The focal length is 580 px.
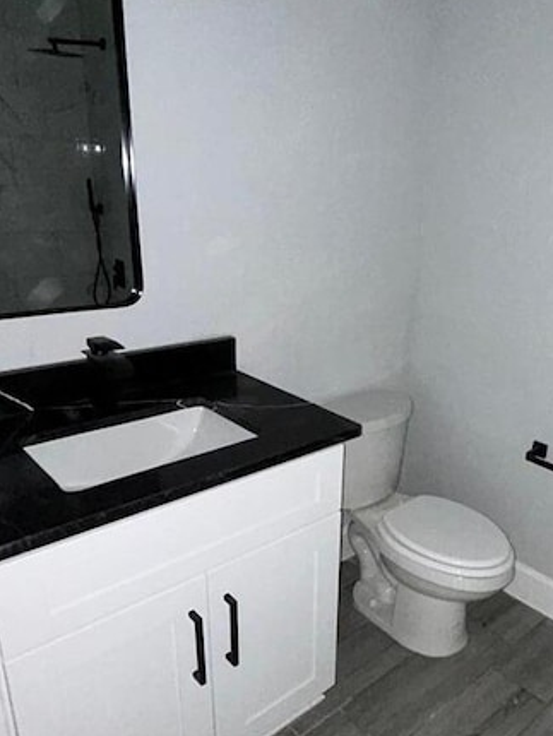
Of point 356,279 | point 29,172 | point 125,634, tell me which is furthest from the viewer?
point 356,279

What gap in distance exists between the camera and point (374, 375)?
6.95 ft

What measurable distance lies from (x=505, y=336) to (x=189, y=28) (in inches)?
49.4

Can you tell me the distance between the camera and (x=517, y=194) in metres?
1.73

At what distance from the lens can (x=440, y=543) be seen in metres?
1.62

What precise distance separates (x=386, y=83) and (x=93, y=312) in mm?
1148

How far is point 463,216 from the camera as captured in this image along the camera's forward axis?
75.3 inches

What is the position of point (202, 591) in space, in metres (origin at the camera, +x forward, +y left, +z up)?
(1.22, 0.14, -0.47)

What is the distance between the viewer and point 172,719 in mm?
1258

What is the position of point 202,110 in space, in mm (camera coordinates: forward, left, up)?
(1530, 167, 644)

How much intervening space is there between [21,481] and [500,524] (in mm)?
1579

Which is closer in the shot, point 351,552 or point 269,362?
point 269,362

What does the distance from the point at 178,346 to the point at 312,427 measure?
0.48 meters

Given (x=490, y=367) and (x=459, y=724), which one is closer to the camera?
(x=459, y=724)

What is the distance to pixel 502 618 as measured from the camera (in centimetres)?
189

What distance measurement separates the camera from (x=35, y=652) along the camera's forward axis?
3.44 ft

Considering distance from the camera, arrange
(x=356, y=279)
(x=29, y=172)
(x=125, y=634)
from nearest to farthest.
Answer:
(x=125, y=634), (x=29, y=172), (x=356, y=279)

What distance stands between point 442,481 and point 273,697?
3.45ft

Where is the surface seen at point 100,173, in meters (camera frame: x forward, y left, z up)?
(1.47, 0.40, 0.45)

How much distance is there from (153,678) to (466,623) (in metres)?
1.14

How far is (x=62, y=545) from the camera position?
1.02 metres

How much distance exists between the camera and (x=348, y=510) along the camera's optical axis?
1.88 metres

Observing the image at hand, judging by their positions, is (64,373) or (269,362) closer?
(64,373)
